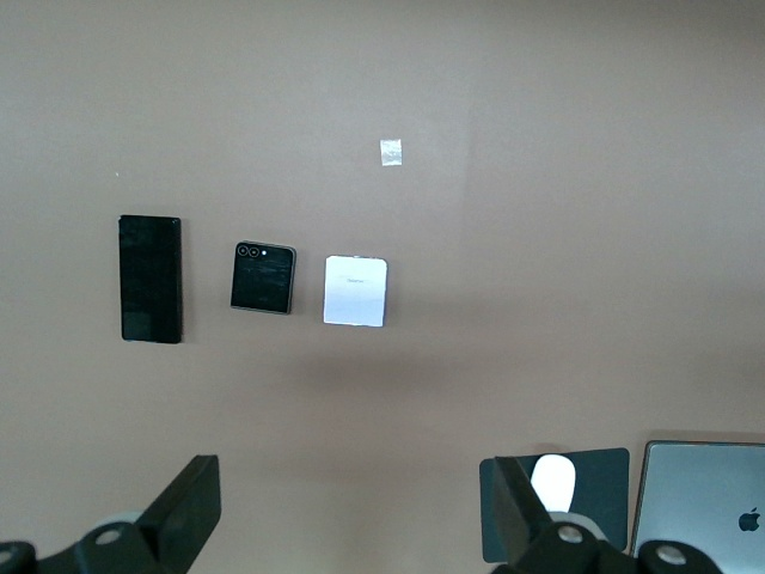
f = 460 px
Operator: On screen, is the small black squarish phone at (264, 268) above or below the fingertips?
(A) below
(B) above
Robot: B
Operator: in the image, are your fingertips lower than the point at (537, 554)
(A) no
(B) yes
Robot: A
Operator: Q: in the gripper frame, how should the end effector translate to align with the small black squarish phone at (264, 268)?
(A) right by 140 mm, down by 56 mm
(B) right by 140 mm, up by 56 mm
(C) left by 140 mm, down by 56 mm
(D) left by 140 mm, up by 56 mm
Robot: D
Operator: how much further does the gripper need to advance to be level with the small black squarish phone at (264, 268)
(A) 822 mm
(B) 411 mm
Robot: B
